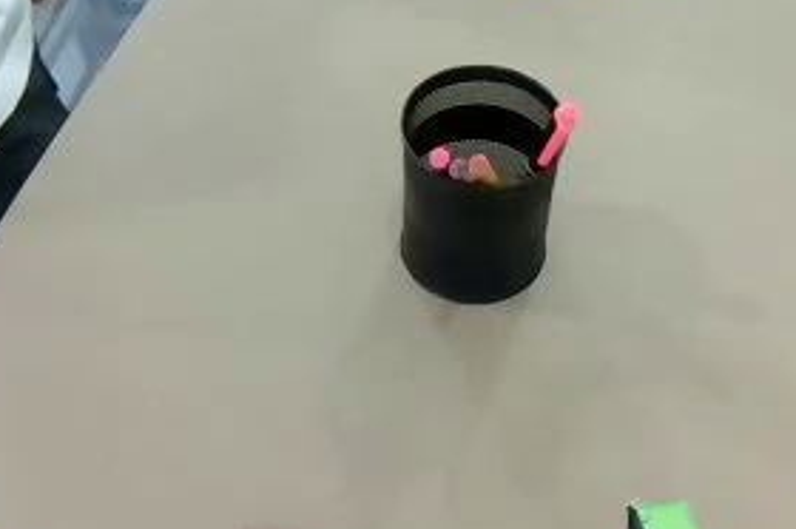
How long is the black pen holder, as best you can tell? Answer in millimeters. Just the number. 125
For a two-finger grasp, how wide is the black pen holder? Answer in millimeters. Just the number. 73
